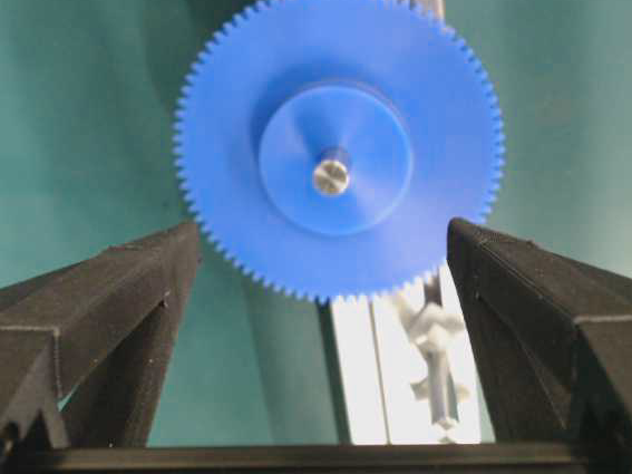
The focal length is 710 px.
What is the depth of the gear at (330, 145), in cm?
25.0
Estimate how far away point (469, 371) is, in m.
0.299
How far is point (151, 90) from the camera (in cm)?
30.2
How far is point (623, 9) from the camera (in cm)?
28.1
